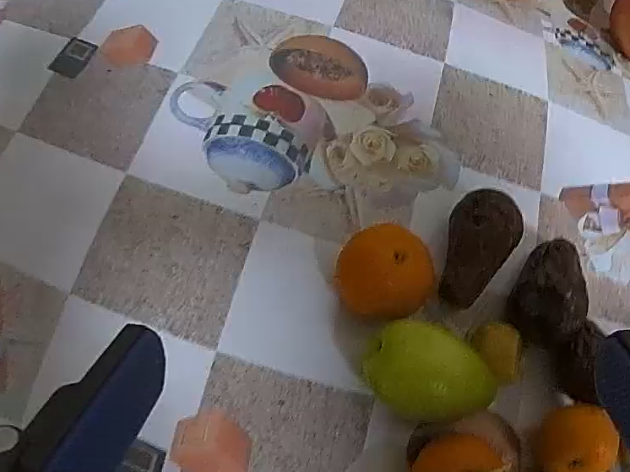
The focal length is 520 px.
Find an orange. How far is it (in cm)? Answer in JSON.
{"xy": [382, 274], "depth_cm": 19.2}
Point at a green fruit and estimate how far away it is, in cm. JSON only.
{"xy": [420, 370], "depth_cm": 17.2}
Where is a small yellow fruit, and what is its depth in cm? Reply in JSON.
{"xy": [495, 343], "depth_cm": 19.9}
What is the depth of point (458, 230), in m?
0.221
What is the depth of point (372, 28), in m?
0.289
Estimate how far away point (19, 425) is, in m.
0.149
